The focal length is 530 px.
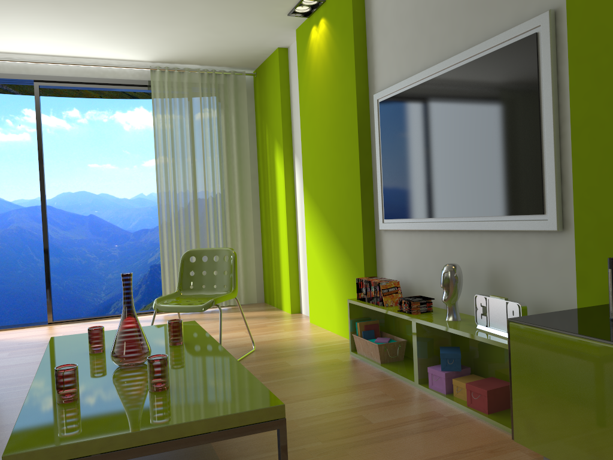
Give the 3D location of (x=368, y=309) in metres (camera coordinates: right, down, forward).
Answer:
(0.43, 0.55, 3.67)

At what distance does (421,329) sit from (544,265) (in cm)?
77

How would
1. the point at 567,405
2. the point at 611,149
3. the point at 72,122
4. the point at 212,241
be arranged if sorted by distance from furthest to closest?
the point at 72,122
the point at 212,241
the point at 611,149
the point at 567,405

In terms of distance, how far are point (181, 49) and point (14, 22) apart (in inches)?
56.4

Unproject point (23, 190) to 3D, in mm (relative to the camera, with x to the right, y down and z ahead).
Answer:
(-5680, -798, 10638)

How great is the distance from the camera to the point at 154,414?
168 cm

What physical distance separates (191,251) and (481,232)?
7.02 ft

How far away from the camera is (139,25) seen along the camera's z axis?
14.7ft

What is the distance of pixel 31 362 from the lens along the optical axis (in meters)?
3.83

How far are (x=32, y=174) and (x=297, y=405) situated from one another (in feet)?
32.5

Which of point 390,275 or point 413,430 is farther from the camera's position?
point 390,275

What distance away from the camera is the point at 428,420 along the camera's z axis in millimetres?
2419

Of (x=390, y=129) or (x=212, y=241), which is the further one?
(x=212, y=241)

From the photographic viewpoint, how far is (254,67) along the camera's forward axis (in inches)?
232

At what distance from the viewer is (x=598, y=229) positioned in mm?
1998

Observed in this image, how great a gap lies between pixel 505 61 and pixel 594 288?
1.13m

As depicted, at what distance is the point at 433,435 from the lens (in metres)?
2.25

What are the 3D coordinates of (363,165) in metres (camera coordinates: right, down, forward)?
(0.40, -0.46, 3.77)

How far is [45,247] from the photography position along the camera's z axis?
5.30 meters

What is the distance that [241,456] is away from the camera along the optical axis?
84.1 inches

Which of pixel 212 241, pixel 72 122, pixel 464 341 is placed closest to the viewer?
pixel 464 341

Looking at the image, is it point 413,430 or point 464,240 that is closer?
point 413,430

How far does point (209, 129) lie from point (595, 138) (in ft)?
14.3
